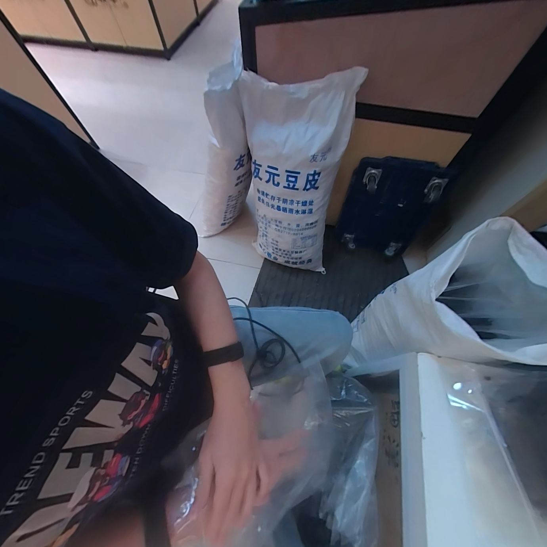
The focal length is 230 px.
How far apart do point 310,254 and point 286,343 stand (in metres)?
0.600

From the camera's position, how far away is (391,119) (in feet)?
2.516

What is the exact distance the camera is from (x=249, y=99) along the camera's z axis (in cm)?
76.7

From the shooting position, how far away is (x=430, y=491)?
0.380m

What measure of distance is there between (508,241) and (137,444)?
2.375ft

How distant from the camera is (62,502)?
17.3 cm

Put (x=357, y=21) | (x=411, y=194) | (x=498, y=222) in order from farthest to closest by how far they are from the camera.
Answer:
(x=411, y=194) → (x=357, y=21) → (x=498, y=222)

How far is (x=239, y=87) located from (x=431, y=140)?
0.668m

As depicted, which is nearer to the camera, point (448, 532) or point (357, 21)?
point (448, 532)

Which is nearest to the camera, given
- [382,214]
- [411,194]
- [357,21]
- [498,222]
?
[498,222]

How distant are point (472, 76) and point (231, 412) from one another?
1079mm

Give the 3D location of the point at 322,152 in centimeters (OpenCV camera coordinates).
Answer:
(16.2, -39.8, 76.4)

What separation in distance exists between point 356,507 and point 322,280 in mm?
856

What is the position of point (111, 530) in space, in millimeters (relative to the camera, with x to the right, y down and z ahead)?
(-179, 284, 256)

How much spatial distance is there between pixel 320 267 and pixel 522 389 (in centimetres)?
84.3

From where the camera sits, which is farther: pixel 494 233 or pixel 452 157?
pixel 452 157

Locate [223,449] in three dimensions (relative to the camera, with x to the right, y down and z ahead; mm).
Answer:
(-64, 226, 297)

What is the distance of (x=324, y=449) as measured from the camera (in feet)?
1.810

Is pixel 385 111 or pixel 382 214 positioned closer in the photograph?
pixel 385 111

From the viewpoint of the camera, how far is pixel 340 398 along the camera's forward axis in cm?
58.1

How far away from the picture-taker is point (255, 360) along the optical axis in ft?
1.682

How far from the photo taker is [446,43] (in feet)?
2.104

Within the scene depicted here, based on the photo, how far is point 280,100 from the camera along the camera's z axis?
2.418 ft
